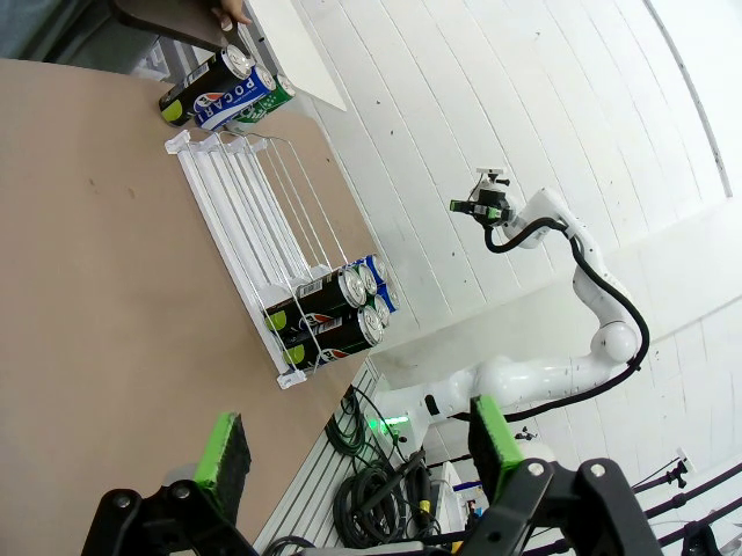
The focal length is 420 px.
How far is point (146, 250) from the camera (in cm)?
42.1
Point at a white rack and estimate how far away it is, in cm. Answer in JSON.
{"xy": [267, 263], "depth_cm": 62.9}
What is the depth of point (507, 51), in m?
1.723
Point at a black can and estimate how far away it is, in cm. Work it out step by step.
Pixel: (354, 333)
Opposite edges: (284, 360), (380, 321)
Size in the image = √((380 − 284)² + (360 − 321)²) = 104 px
True size ≈ 14.2 cm
Depth = focal length × true size ÷ size in the image = 420 × 14.2 ÷ 104 = 57.3 cm
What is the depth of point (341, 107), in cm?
158.2
